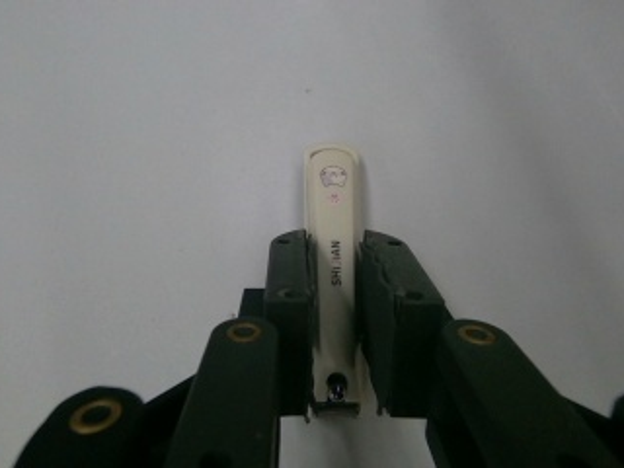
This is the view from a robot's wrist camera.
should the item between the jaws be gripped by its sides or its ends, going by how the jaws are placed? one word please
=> sides
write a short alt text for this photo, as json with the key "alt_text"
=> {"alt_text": "a black robot gripper closing on a cream nail clipper on a plain pale surface"}
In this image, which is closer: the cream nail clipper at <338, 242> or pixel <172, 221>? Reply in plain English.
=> The cream nail clipper at <338, 242> is nearer the lens.
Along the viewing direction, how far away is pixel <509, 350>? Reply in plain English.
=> Approximately 6.5 cm.
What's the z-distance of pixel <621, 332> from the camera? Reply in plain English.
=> 10.9 cm, roughly.
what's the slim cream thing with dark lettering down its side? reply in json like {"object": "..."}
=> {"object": "nail clipper"}
